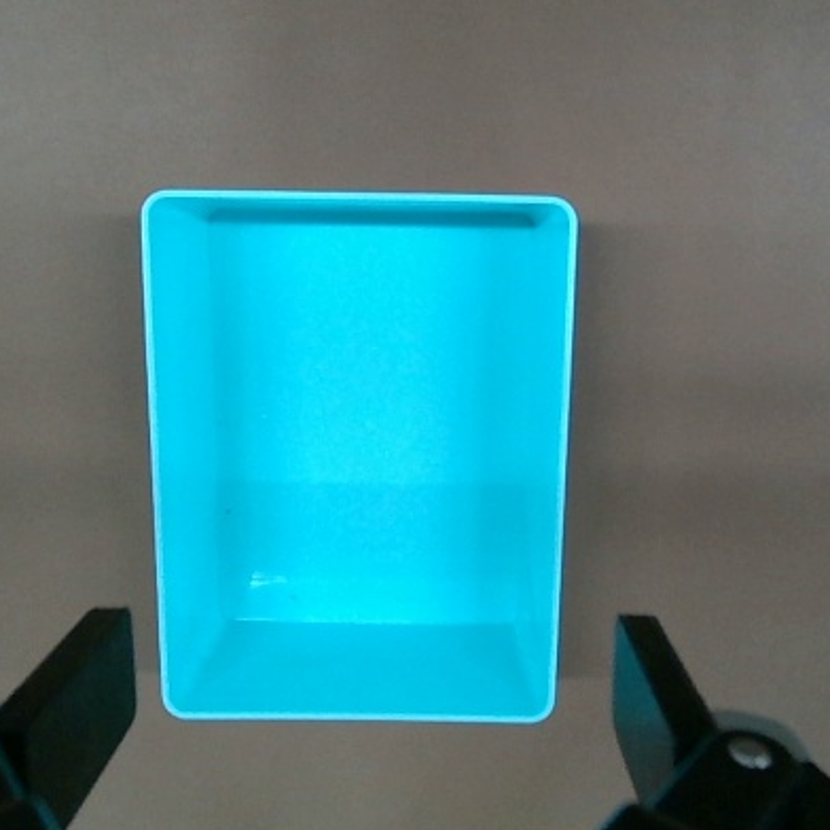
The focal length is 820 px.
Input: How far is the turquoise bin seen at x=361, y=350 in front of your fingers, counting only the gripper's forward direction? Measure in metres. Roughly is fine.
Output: 0.40 metres
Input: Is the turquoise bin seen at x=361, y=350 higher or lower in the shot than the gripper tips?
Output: higher
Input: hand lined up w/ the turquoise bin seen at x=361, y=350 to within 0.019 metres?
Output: no
